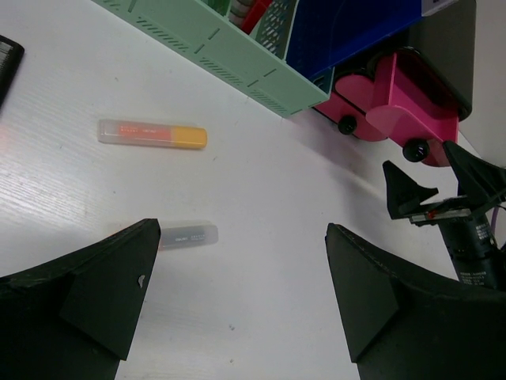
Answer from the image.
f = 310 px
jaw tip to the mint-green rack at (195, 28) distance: 26.6 cm
